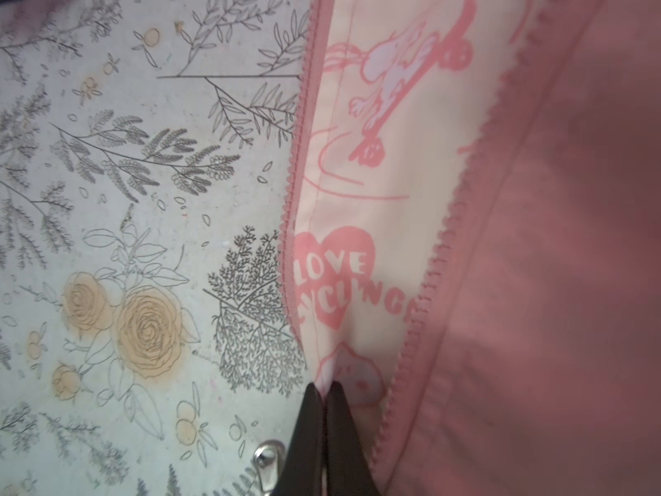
point (378, 155)/point (146, 445) closer to camera: point (378, 155)
estimated depth of point (345, 370): 9.8 cm
range to point (135, 168): 12.9 cm
direct distance point (135, 168)–point (345, 370): 12.7 cm
